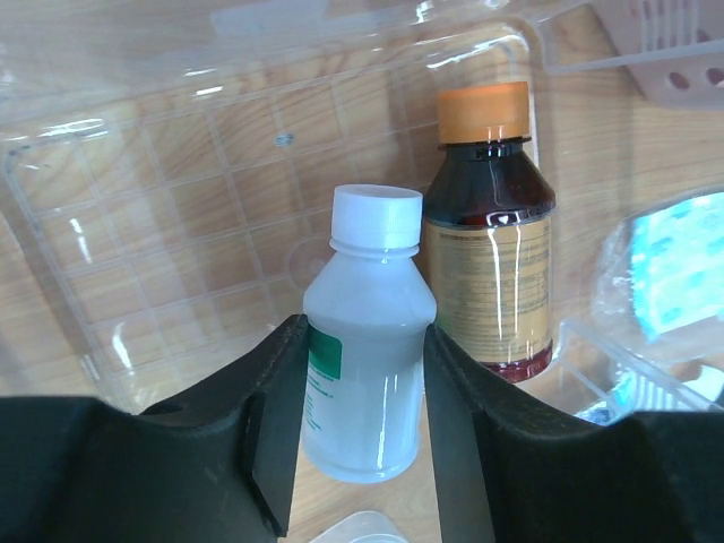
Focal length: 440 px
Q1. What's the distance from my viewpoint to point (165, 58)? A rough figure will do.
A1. approximately 14 cm

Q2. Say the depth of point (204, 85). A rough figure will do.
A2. approximately 15 cm

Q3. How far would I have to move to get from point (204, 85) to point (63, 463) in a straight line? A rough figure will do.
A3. approximately 14 cm

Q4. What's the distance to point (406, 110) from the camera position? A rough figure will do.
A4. approximately 16 cm

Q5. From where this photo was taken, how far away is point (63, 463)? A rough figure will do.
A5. approximately 3 cm

